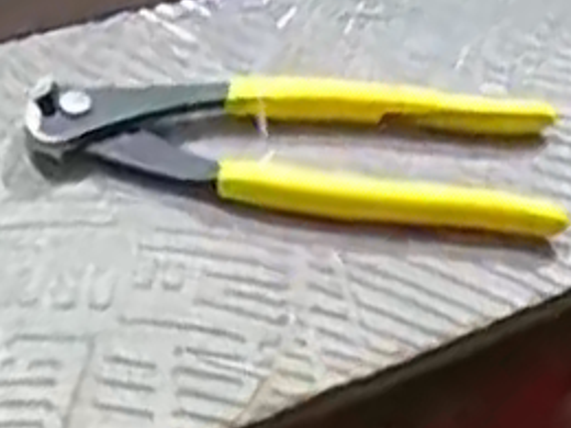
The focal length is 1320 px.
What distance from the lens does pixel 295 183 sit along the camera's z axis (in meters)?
0.41

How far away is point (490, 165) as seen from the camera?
0.43 meters

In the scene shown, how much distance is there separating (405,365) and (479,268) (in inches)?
1.70

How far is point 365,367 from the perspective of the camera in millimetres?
376

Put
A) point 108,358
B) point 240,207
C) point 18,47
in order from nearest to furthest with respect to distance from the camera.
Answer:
point 108,358 → point 240,207 → point 18,47

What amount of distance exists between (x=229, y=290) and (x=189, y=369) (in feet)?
0.10

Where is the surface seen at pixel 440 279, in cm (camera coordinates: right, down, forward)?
(4.7, 2.0, 40.0)

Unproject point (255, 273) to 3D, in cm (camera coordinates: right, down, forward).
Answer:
(-0.9, 1.7, 39.4)

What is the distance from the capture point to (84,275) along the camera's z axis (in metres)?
0.39

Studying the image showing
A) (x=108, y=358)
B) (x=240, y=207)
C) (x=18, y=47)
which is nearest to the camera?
(x=108, y=358)

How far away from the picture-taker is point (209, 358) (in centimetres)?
37.2

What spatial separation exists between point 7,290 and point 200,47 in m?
0.12

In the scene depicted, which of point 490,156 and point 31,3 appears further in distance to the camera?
point 31,3

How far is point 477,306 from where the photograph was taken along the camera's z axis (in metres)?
0.40

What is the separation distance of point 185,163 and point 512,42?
0.441 feet

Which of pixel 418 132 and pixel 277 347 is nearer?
pixel 277 347

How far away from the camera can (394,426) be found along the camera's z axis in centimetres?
107.5

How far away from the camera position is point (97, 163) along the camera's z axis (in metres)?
0.41

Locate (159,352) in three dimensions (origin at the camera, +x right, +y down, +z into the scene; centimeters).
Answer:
(-3.5, 3.8, 37.2)

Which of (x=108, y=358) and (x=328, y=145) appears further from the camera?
(x=328, y=145)

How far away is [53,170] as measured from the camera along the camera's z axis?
16.19 inches

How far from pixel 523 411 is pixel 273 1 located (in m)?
0.63
